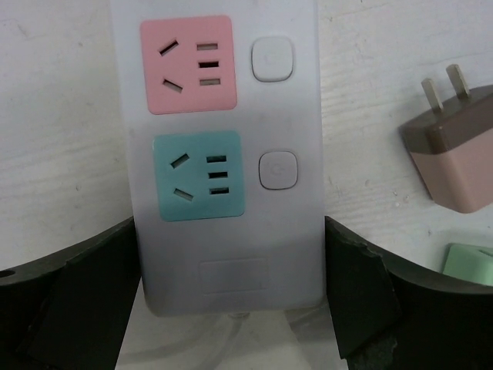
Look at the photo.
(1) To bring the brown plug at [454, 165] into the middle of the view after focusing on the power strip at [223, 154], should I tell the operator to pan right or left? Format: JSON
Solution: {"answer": "right"}
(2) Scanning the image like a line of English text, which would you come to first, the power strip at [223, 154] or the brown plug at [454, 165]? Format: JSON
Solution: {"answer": "the power strip"}
